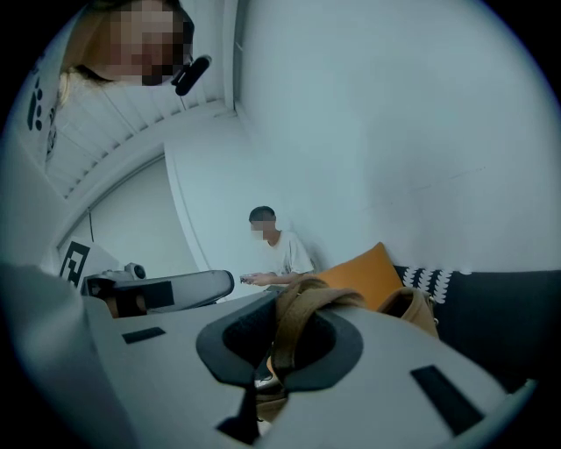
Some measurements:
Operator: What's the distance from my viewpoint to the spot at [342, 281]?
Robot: 46.5 cm
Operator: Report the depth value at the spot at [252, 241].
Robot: 134.8 cm
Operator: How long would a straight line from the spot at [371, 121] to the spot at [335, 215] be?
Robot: 51.8 cm
